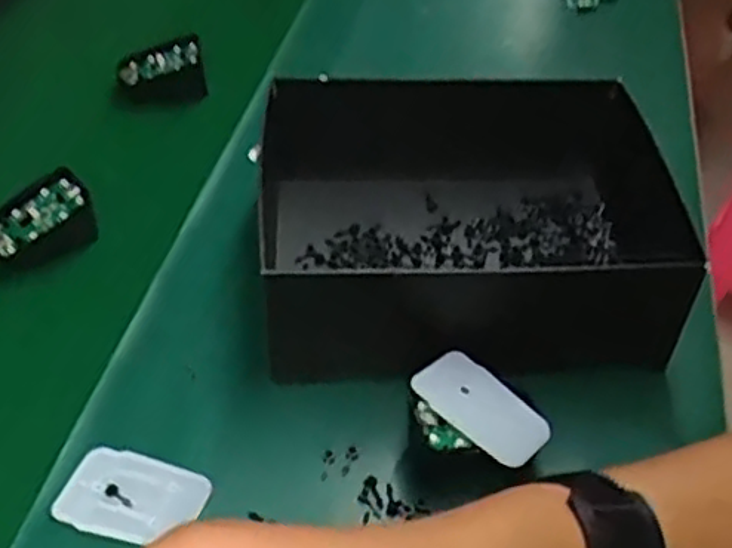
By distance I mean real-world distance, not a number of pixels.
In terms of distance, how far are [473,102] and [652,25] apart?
1.284 feet

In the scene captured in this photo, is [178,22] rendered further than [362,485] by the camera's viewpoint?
Yes

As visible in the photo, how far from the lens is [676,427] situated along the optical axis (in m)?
0.484

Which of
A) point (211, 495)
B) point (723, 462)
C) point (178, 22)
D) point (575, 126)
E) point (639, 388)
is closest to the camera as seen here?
point (723, 462)

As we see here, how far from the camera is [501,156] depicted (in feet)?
1.968

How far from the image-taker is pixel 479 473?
16.52 inches

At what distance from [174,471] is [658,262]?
10.55 inches

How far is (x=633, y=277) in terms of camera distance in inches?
17.51

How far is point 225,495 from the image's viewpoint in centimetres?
44.2

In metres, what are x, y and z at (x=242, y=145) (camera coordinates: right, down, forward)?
(-0.074, -0.076, 0.526)

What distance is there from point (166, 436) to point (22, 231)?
0.618 feet

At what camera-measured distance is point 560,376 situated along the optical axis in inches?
19.22

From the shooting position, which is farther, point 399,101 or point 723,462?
point 399,101

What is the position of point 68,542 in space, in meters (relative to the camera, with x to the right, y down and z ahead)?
(-0.140, 0.127, 0.419)

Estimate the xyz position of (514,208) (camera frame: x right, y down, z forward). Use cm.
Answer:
(10.3, -4.5, 59.8)

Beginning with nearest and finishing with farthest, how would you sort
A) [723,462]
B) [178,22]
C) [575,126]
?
1. [723,462]
2. [575,126]
3. [178,22]

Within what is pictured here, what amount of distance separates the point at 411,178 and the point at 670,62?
1.463 feet

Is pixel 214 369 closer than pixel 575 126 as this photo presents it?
Yes

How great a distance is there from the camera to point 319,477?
449 millimetres

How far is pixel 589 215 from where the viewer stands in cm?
59.3

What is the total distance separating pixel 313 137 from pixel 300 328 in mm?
175

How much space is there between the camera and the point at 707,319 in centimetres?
45.7

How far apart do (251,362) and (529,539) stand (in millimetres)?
226
